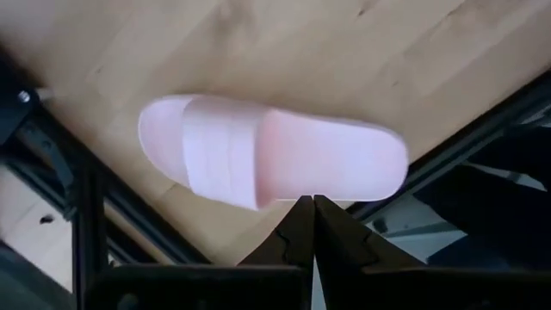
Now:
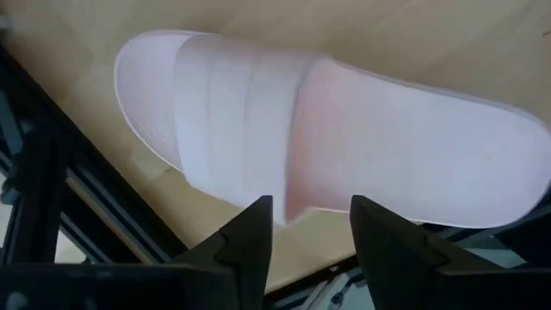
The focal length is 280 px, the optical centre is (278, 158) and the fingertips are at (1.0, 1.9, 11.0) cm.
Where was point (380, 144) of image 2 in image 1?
[310, 153]
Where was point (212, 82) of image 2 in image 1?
[206, 130]
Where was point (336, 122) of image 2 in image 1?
[281, 143]
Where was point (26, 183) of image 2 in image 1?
[80, 205]
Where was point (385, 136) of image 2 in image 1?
[312, 148]
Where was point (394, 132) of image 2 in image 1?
[317, 145]
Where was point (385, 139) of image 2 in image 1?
[312, 150]
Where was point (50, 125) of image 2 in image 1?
[87, 163]
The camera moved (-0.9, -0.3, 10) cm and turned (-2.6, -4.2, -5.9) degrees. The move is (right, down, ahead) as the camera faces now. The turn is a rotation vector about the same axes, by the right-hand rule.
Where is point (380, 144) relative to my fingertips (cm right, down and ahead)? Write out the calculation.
In image 1: (310, 153)
Lens distortion: small
Corrected for the turn = (310, 153) rotated by (2.6, 4.2, 5.9) degrees = (332, 145)
Disparity in x = 332 − 380 = -48 px
Pixels from centre = 332 − 278 = 54 px
Depth = (focal length × move right − pixels from centre × move ahead) / disparity = (280 × (-0.9) − 54 × 10) / (-48) = (-252 − 540) / (-48) = -792 / (-48) = 16.5 cm
Right of the camera = (x − centre x) × depth / focal length = (380 − 278) × 16.5 / 280 = 6.0 cm
Down from the camera = (y − centre y) × depth / focal length = (144 − 158) × 16.5 / 280 = -0.8 cm
From the fingertips = (right, down, depth) − fingertips = (6.0, -0.8, 16.5) − (1.0, 1.9, 11.0) = (5.0, -2.7, 5.5) cm
Is that point where the fingertips would close? no
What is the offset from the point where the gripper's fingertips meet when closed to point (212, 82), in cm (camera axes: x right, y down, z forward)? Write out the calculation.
In image 1: (206, 130)
Lens distortion: small
Corrected for the turn = (206, 130) rotated by (2.6, 4.2, 5.9) degrees = (231, 111)
Disparity in y = 111 − 82 = 29 px
Pixels from centre = 111 − 158 = -47 px
Depth = (focal length × move down − pixels from centre × move ahead) / disparity = (280 × (-0.3) − (-47) × 10) / 29 = (-84 − (-470)) / 29 = 386 / 29 = 13.3 cm
Right of the camera = (x − centre x) × depth / focal length = (212 − 278) × 13.3 / 280 = -3.1 cm
Down from the camera = (y − centre y) × depth / focal length = (82 − 158) × 13.3 / 280 = -3.6 cm
From the fingertips = (right, down, depth) − fingertips = (-3.1, -3.6, 13.3) − (1.0, 1.9, 11.0) = (-4.1, -5.5, 2.3) cm
Is that point where the fingertips would close? no
